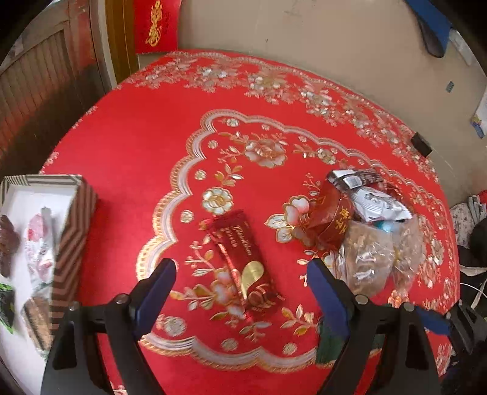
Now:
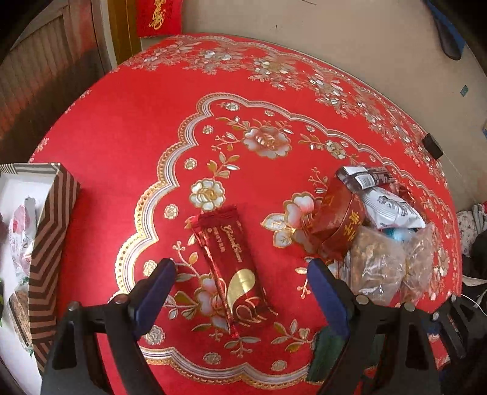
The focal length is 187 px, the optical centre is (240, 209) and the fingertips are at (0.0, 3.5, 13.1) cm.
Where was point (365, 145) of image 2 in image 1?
[353, 150]
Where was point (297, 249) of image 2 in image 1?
[297, 243]
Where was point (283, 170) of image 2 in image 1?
[281, 177]
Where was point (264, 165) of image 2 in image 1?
[264, 174]
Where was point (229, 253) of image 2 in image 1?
[240, 248]
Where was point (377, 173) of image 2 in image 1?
[364, 174]
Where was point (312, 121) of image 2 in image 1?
[304, 131]
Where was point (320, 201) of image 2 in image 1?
[314, 202]
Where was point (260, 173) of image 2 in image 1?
[261, 180]
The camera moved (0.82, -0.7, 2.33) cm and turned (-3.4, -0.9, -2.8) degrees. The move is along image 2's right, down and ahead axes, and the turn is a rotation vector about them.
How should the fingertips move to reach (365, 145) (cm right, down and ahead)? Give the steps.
Same point in image 1: (353, 150)
Lens distortion: too large to triangulate
Depth: about 20.7 cm
Right of the camera: about 17.5 cm
Down from the camera: about -8.9 cm
Offset = (right, down, depth) - fingertips = (17.5, -8.9, 20.7) - (0.0, 3.5, 13.1) = (17.5, -12.4, 7.6) cm
If I closed now, would that point be between the fingertips? no
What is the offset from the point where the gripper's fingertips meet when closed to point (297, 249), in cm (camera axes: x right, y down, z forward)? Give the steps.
Same point in image 1: (297, 243)
Lens distortion: small
Corrected for the turn = (297, 243) rotated by (3.4, 0.9, 2.8) degrees = (298, 235)
Parallax in y = 235 - 249 = -14 px
Pixels from centre = 235 - 209 = 26 px
Depth = (focal length * move down - pixels from centre * move ahead) / parallax = (187 * (-0.7) - 26 * 2.33) / (-14) = (-130.9 - 60.58) / (-14) = -191.48 / (-14) = 13.7 cm
Right of the camera: about 4.4 cm
Down from the camera: about 3.1 cm
Offset = (right, down, depth) - fingertips = (4.4, 3.1, 13.7) - (0.0, 3.5, 13.1) = (4.4, -0.4, 0.6) cm
If I closed now, would that point be between the fingertips? maybe
